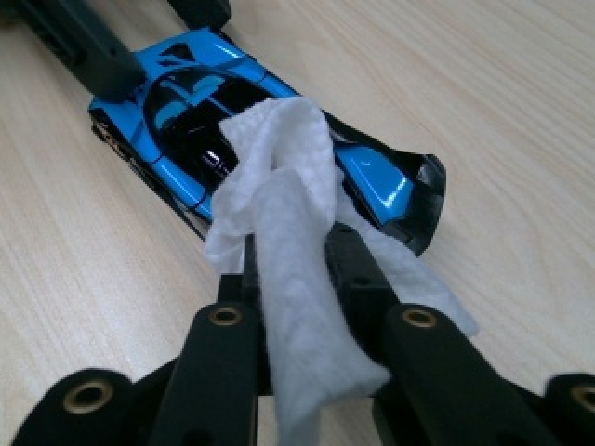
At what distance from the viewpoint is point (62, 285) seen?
14.0cm

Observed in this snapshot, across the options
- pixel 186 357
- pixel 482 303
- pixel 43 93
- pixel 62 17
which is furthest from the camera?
pixel 43 93

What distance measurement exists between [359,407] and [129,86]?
0.128 meters

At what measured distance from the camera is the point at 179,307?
0.139m

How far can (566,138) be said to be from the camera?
0.597ft

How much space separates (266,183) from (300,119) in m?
0.019

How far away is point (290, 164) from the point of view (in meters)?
0.100

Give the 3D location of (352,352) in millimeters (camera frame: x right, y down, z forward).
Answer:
(9, 22, 70)

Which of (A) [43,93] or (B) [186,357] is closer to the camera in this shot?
(B) [186,357]

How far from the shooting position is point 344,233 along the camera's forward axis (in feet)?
0.322

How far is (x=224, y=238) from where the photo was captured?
0.110 m

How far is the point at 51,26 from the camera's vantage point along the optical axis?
0.126 meters

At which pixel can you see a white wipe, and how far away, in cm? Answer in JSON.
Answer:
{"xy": [283, 231], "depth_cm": 8.5}

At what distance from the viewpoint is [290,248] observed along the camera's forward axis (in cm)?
8.2

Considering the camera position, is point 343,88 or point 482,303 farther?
point 343,88

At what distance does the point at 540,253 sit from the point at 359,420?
3.79 inches

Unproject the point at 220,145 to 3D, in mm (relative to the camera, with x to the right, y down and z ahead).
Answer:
(-26, -26, 136)

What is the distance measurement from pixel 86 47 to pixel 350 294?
119 mm
